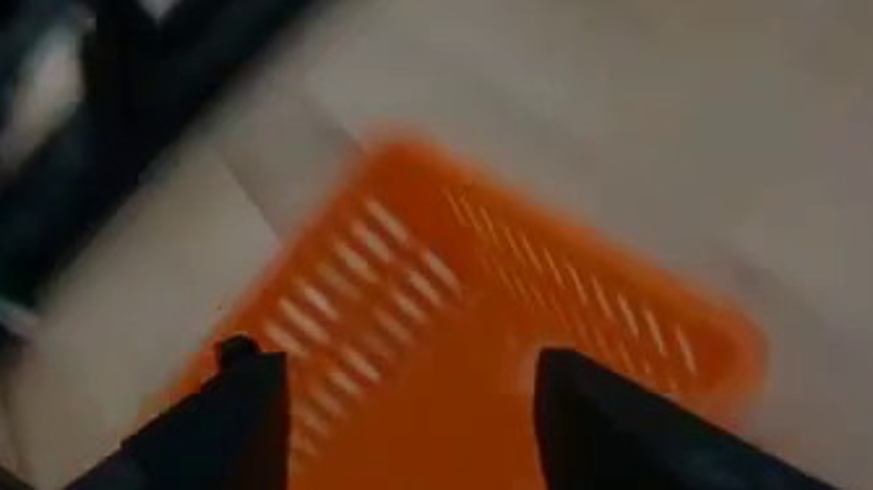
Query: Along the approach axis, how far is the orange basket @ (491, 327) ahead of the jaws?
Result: 124 millimetres.
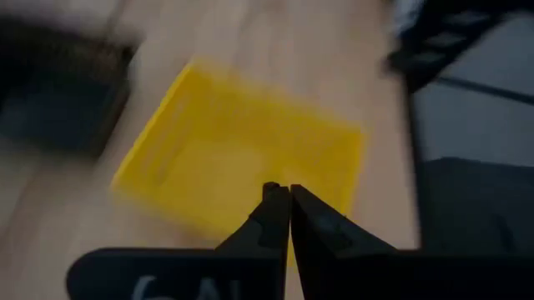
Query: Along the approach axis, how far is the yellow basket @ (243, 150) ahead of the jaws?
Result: 146 millimetres.
